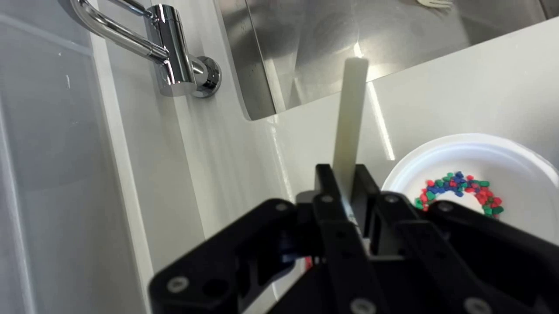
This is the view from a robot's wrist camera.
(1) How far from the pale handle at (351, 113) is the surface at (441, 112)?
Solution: ~23 cm
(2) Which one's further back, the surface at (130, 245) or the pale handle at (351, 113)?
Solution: The surface at (130, 245) is further away.
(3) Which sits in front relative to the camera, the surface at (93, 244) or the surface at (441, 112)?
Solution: The surface at (93, 244) is nearer the lens.
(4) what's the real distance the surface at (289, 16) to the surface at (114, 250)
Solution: About 47 cm, straight-line.
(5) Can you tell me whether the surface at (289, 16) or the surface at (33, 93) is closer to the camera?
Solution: The closer one is the surface at (33, 93).
